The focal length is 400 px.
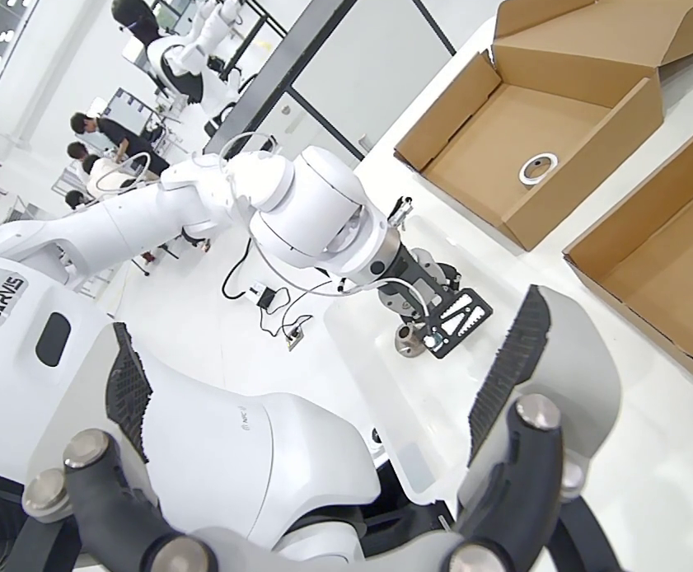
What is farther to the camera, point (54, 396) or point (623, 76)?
point (623, 76)

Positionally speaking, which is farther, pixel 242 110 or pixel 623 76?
pixel 242 110

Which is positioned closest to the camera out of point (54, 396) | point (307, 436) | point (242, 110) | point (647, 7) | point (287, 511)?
point (54, 396)

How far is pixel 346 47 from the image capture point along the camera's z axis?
954 millimetres

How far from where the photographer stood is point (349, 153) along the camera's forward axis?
107.2 centimetres

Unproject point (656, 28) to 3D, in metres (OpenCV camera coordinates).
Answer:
(0.384, -0.321, 0.483)

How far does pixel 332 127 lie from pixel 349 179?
2.382ft

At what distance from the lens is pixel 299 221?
364 mm

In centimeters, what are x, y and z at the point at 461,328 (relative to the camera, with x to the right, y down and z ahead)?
(10.1, 4.0, 36.5)

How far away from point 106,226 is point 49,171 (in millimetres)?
6478

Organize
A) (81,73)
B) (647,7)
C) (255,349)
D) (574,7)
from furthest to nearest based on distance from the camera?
(81,73)
(255,349)
(574,7)
(647,7)

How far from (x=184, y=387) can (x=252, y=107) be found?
82.2 cm

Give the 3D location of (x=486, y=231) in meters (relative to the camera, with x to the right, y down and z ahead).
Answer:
(0.190, -0.075, 0.560)

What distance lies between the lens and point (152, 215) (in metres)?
0.49

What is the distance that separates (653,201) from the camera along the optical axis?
37.5 centimetres

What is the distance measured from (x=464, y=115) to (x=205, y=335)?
2.86 m

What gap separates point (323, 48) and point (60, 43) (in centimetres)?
576.6

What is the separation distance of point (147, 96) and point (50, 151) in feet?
5.37

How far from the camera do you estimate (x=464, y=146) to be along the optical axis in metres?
0.68

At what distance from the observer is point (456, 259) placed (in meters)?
0.57

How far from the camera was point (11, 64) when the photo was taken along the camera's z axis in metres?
4.74

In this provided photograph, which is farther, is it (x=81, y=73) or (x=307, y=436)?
(x=81, y=73)

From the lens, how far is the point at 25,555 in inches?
2.43
